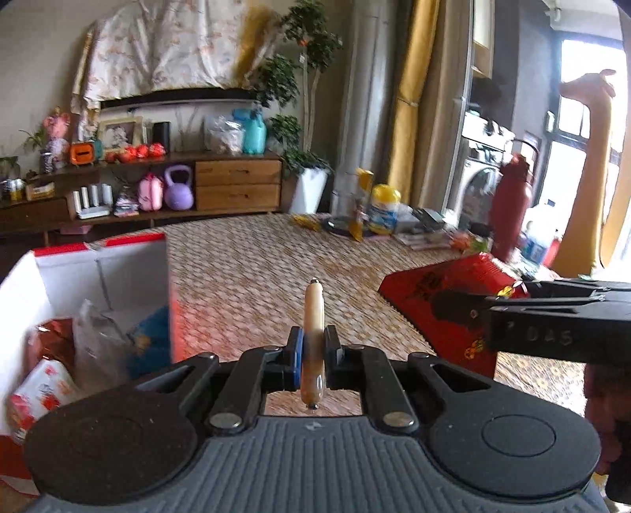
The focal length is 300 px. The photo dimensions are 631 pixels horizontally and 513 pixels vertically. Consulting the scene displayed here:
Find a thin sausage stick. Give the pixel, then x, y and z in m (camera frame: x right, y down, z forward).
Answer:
(313, 315), at (0.000, 0.025, 0.137)

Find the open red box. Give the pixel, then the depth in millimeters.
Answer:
[98,284], 314 millimeters

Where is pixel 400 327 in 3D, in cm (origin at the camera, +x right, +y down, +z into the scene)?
(12.0, 8.9, 38.9)

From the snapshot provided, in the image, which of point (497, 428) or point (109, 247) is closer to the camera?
point (497, 428)

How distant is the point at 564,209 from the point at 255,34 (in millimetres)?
2931

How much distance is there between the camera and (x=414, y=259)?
1.922ft

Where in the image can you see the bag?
[420, 289]

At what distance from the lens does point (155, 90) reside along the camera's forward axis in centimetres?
133.9

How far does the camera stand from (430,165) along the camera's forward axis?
1.613 meters

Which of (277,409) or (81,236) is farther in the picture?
(81,236)

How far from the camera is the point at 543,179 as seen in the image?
2.127 metres

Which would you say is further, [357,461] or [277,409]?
[277,409]

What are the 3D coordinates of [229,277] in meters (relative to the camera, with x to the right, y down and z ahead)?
(-0.134, 0.023, 0.459)

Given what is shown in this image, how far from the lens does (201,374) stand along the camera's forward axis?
78 mm

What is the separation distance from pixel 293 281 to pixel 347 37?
184.4 centimetres

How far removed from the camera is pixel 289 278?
0.474 metres

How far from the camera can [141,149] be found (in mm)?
1444

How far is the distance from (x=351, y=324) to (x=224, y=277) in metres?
0.214

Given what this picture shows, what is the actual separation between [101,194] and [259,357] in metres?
1.969

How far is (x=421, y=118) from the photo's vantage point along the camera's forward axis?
1.563m
